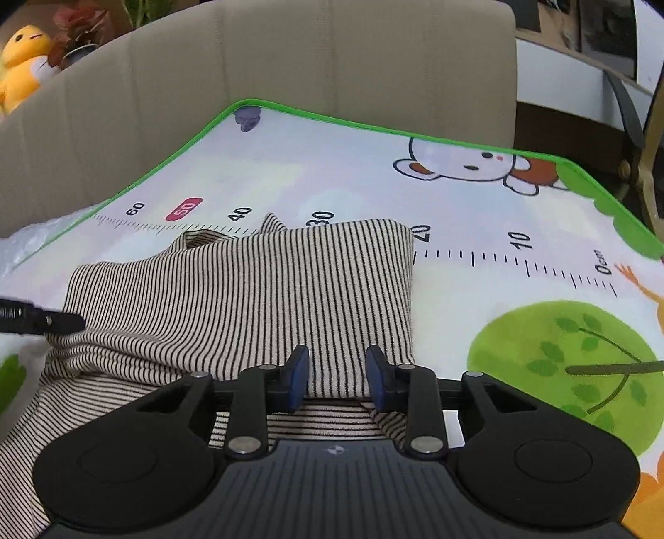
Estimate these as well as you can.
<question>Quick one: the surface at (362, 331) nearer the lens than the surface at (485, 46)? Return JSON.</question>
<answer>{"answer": true}</answer>
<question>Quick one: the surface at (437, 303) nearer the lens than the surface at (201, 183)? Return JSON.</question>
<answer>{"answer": true}</answer>
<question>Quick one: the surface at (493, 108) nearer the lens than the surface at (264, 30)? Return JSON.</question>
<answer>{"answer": false}</answer>
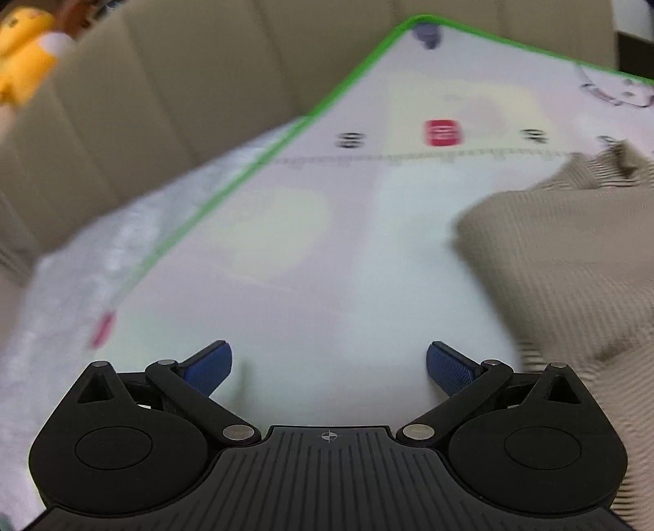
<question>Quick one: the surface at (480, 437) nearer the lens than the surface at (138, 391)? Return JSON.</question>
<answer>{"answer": true}</answer>
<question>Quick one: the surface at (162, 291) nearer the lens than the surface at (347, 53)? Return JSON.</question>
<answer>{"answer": true}</answer>
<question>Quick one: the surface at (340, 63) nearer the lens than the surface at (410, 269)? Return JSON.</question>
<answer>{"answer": false}</answer>
